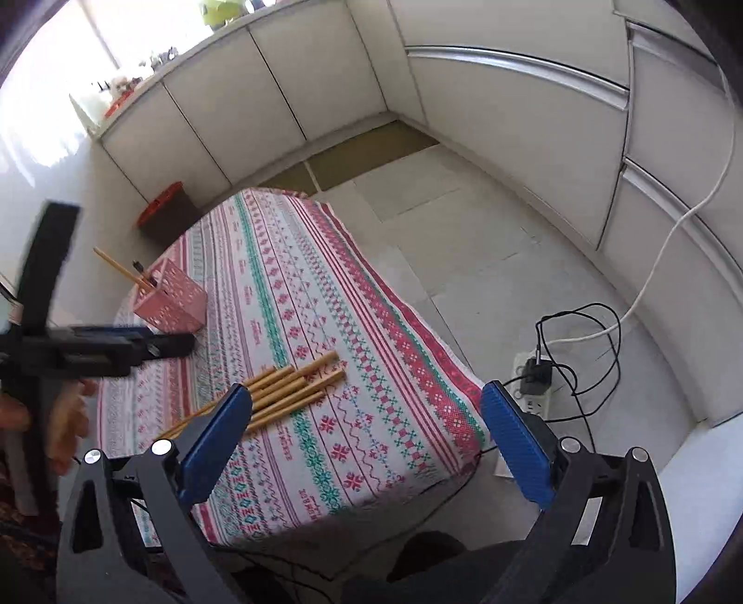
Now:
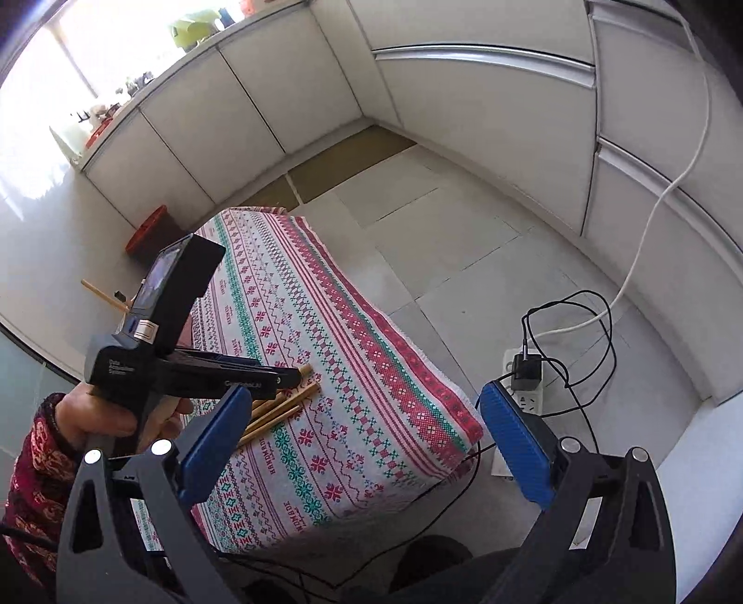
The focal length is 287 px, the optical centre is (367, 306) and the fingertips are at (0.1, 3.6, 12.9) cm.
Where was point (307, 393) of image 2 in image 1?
[331, 379]
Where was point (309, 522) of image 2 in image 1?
[325, 511]
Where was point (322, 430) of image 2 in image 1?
[346, 417]
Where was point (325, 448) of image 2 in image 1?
[348, 436]
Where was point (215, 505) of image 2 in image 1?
[222, 490]
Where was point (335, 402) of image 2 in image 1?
[361, 390]
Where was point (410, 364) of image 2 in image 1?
[437, 358]
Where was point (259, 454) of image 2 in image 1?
[276, 439]
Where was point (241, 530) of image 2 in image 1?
[250, 516]
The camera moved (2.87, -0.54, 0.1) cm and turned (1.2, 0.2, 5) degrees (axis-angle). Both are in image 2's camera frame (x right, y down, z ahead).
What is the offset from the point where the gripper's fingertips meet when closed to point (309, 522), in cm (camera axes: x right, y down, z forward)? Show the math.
Match in image 1: (325, 511)
Lens distortion: too large to triangulate
Depth ~ 19.1 cm
Right of the camera ~ -4.9 cm
Down from the camera ~ 18.6 cm
From the fingertips = (right, down, depth) - fingertips = (-4.9, 18.6, 19.1) - (0.1, 3.6, 12.9) = (-5.0, 15.0, 6.2) cm
Would the fingertips close on that exact spot? no
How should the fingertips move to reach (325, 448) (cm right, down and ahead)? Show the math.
Match in image 1: (348, 436)
Lens distortion: too large to triangulate
Depth ~ 22.4 cm
Right of the camera ~ -3.6 cm
Down from the camera ~ 12.3 cm
From the fingertips = (right, down, depth) - fingertips = (-3.6, 12.3, 22.4) - (0.1, 3.6, 12.9) = (-3.7, 8.7, 9.5) cm
Would the fingertips close on that exact spot? no
